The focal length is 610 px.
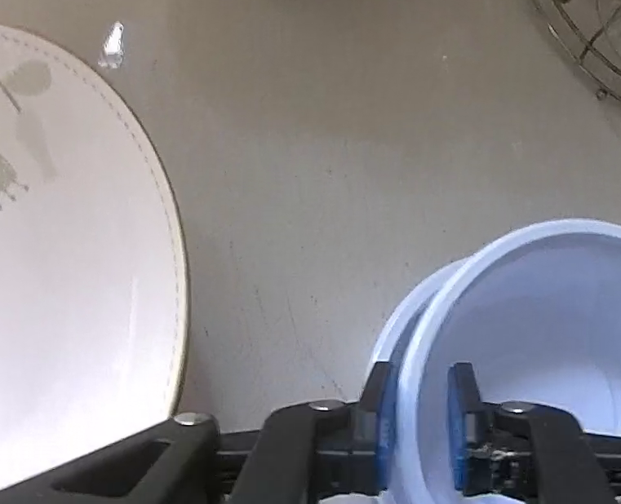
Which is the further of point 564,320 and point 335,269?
point 335,269

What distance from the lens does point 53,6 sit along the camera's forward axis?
0.249 meters

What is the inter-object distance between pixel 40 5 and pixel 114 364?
169 millimetres

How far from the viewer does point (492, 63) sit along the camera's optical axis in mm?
299

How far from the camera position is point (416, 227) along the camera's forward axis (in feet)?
0.846

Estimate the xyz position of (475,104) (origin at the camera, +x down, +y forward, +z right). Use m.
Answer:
(-0.072, 0.288, 0.079)

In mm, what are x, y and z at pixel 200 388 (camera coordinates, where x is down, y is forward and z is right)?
(49, 217, -41)

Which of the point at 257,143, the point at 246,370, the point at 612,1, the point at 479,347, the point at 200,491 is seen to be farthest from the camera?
the point at 612,1

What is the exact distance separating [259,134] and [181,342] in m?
0.114

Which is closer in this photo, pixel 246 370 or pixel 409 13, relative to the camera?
pixel 246 370

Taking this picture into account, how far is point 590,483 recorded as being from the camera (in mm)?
73

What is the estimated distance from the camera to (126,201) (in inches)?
7.38

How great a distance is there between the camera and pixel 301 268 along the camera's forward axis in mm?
241

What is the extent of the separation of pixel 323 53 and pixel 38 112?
0.136 metres

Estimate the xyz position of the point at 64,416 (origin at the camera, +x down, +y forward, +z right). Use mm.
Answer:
(54, 190, -84)

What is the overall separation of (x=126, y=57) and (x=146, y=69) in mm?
12

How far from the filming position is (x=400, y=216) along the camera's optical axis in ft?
0.847

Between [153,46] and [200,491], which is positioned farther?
[153,46]

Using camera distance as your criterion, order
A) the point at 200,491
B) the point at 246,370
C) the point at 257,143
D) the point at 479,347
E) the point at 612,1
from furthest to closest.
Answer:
the point at 612,1 > the point at 257,143 > the point at 246,370 > the point at 479,347 > the point at 200,491

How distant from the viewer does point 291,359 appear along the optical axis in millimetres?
228

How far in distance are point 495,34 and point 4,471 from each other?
1.004 ft

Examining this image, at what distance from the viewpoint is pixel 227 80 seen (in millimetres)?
259

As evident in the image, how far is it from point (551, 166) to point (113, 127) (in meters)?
0.208
